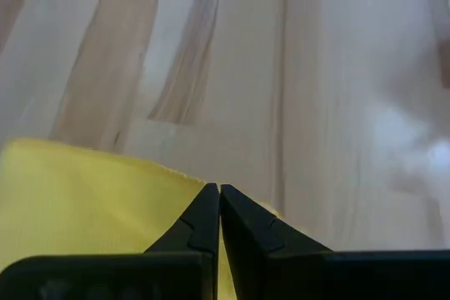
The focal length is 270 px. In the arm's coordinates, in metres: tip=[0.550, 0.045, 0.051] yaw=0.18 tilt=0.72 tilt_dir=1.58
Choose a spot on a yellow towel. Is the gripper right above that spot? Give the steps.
Yellow towel: pixel (82, 201)
Where the gripper would land: (203, 211)
Offset right in the image ≈ -0.067 m
Offset up in the image ≈ 0.004 m
Image right, in the arm's axes = (cos(yaw), sin(yaw)) = (cos(0.18), sin(0.18)) = (0.984, 0.179)
Image up, in the arm's axes = (-sin(yaw), cos(yaw)) = (-0.179, 0.984)
Move = offset right × image right + offset up × image up = -0.067 × (0.984, 0.179) + 0.004 × (-0.179, 0.984) = (-0.067, -0.008) m
Target = tip + move = (0.550, 0.045) + (-0.067, -0.008) = (0.483, 0.037) m
Length of the move = √((-0.067)² + (-0.008)²) = 0.067 m
Lined up (within 0.02 m)? 0.067 ≥ 0.02, so no
